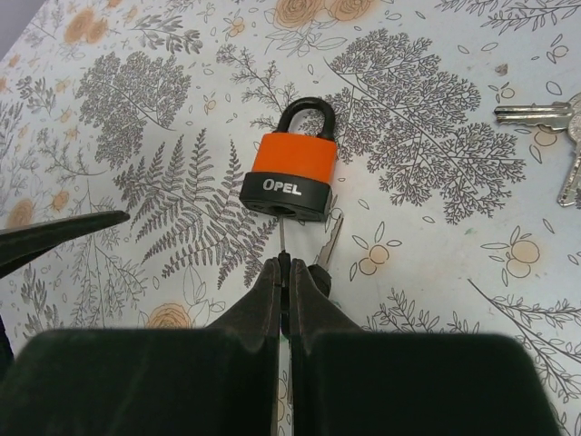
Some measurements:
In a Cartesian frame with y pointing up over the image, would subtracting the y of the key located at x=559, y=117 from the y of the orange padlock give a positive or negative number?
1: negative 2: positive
1
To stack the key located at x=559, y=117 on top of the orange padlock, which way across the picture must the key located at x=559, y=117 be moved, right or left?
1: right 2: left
2
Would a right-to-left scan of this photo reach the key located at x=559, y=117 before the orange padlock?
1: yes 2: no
1
